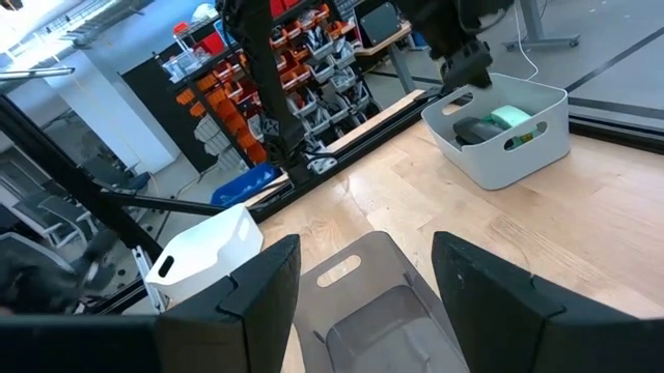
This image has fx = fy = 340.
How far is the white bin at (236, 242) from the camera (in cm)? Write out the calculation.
True span ≈ 20.4 cm
Edges: (153, 284), (254, 223)
Apparent span = sqrt((254 - 153)^2 + (284 - 223)^2) = 118 px
Distance from the camera = focal length * true span / apparent span = 340 * 20.4 / 118 = 58.8 cm
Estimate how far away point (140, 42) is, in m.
4.09
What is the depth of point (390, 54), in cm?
252.0
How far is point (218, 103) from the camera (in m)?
2.58
